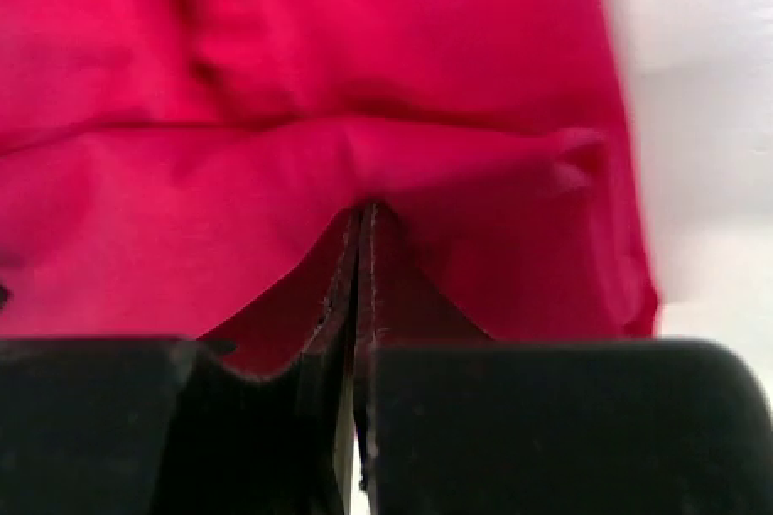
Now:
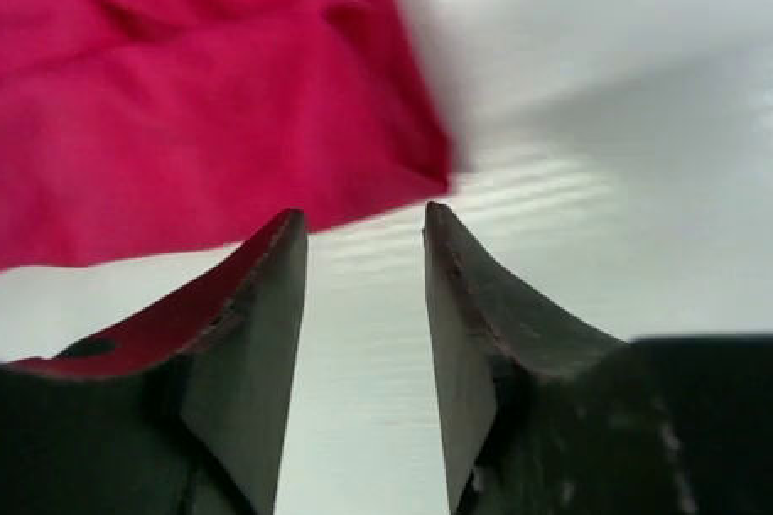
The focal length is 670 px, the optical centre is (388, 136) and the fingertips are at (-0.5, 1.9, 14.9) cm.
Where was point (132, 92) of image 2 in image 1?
[231, 180]
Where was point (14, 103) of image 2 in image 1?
[61, 163]
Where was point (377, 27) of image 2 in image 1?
[615, 170]
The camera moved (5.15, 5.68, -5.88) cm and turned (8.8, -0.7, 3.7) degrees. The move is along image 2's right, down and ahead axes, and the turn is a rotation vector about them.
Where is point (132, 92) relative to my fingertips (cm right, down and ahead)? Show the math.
Same point in image 1: (231, 180)
Lens distortion: small
With the camera's turn undone = (231, 180) rotated by (-8.8, 0.7, -3.7) degrees = (243, 295)
Parallax in y = 295 - 92 = 203 px
Pixels from centre = 295 - 136 = 159 px
Depth = (focal length * move down - pixels from centre * move ahead) / parallax = (670 * 5.68 - 159 * (-5.88)) / 203 = (3805.6 - (-934.92)) / 203 = 4740.52 / 203 = 23.4 cm
Right of the camera = (x - centre x) * depth / focal length = (132 - 388) * 23.4 / 670 = -8.9 cm
Down from the camera = (y - centre y) * depth / focal length = (92 - 136) * 23.4 / 670 = -1.5 cm
From the fingertips = (right, down, depth) - fingertips = (-8.9, -1.5, 23.4) - (-0.5, 1.9, 14.9) = (-8.4, -3.4, 8.5) cm
Between the fingers? no
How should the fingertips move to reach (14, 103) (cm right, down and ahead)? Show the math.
Same point in image 1: (61, 163)
Lens distortion: small
With the camera's turn undone = (61, 163) rotated by (-8.8, 0.7, -3.7) degrees = (70, 288)
Parallax in y = 288 - 103 = 185 px
Pixels from centre = 288 - 136 = 152 px
Depth = (focal length * move down - pixels from centre * move ahead) / parallax = (670 * 5.68 - 152 * (-5.88)) / 185 = (3805.6 - (-893.76)) / 185 = 4699.36 / 185 = 25.4 cm
Right of the camera = (x - centre x) * depth / focal length = (14 - 388) * 25.4 / 670 = -14.2 cm
Down from the camera = (y - centre y) * depth / focal length = (103 - 136) * 25.4 / 670 = -1.3 cm
From the fingertips = (right, down, depth) - fingertips = (-14.2, -1.3, 25.4) - (-0.5, 1.9, 14.9) = (-13.7, -3.2, 10.5) cm
Between the fingers? no
